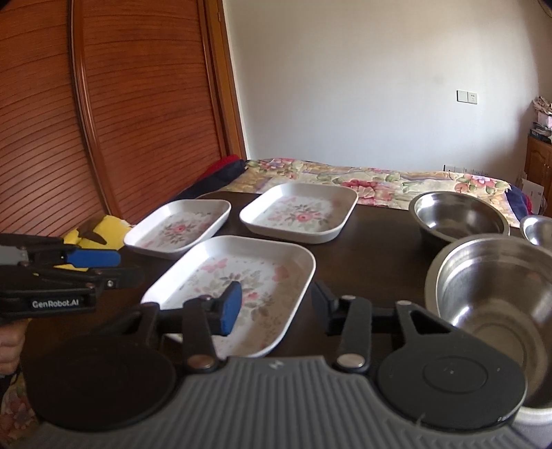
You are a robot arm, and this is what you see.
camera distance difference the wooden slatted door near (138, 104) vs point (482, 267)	60 cm
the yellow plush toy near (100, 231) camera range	55 cm
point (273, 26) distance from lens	163 cm
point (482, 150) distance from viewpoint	143 cm
